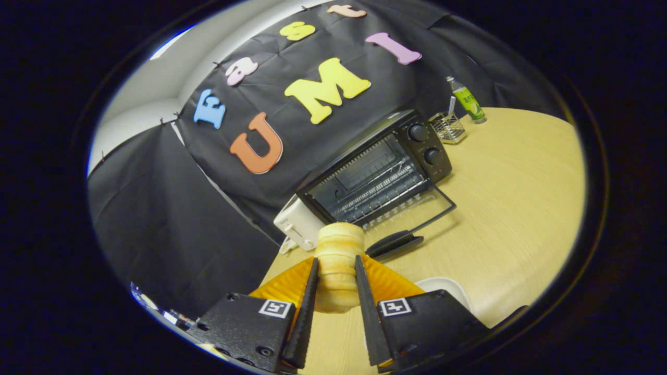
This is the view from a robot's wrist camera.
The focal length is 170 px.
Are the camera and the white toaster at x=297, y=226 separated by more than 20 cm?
yes
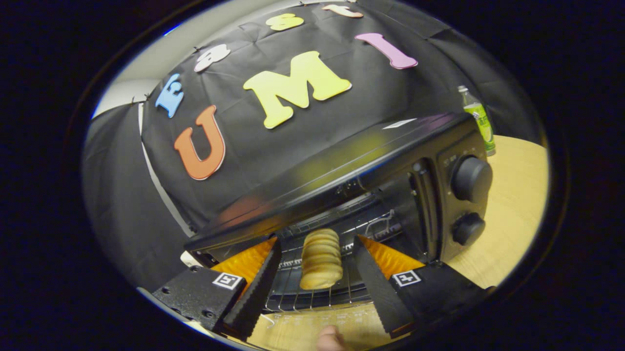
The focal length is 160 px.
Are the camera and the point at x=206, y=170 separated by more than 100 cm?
no
